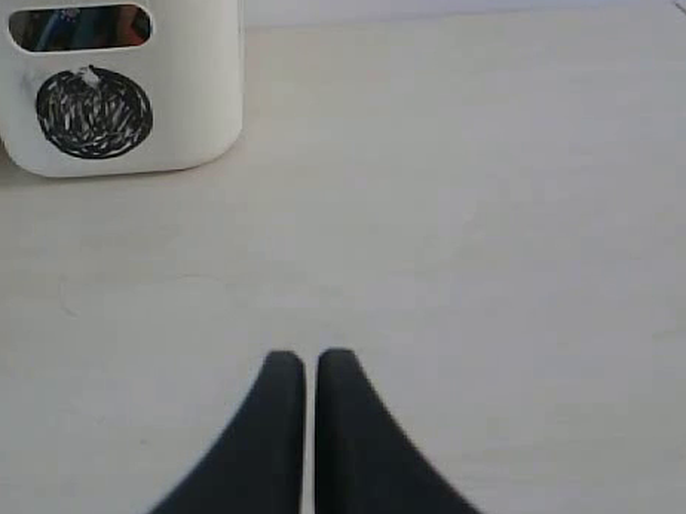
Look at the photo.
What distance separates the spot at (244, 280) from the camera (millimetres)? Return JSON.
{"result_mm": 395}

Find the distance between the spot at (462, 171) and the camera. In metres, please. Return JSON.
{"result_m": 0.468}

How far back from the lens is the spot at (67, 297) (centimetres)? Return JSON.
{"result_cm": 38.6}

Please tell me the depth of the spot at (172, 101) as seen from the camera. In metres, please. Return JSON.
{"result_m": 0.433}

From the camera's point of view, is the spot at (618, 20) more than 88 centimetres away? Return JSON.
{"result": false}

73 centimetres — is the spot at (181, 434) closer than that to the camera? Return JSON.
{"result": true}

